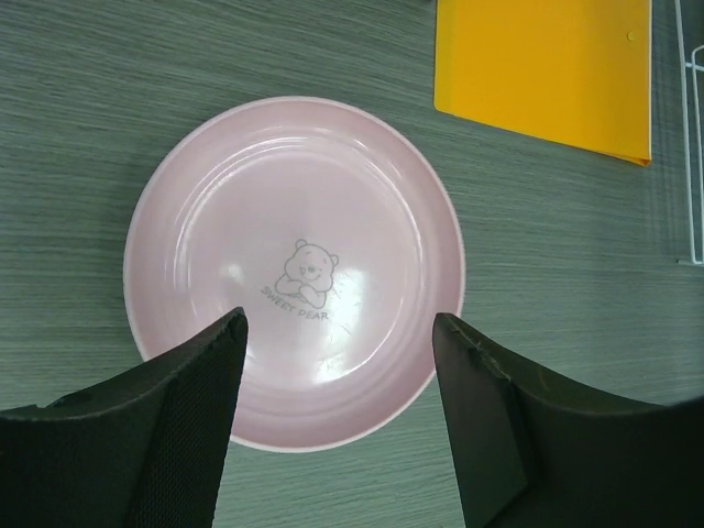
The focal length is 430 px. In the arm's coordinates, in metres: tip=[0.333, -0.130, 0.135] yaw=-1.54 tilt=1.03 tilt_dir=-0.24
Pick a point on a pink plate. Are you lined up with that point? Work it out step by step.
Pink plate: at (295, 275)
Going straight down, the gripper lands at: (264, 314)
Gap right in the image ≈ 0.018 m
Gap up in the image ≈ 0.022 m
Image right, in the arm's axes = (cos(yaw), sin(yaw)) = (cos(-1.54), sin(-1.54)) = (0.031, -1.000)
Image up, in the arm's axes = (-sin(yaw), cos(yaw)) = (1.000, 0.031)
Move = gap right × image right + gap up × image up = 0.018 × (0.031, -1.000) + 0.022 × (1.000, 0.031) = (0.023, -0.017) m
New position = tip + move = (0.333, -0.130) + (0.023, -0.017) = (0.356, -0.147) m
Distance to move = √(0.023² + (-0.017)²) = 0.029 m
Lined up (within 0.02 m)? 0.029 ≥ 0.02, so no
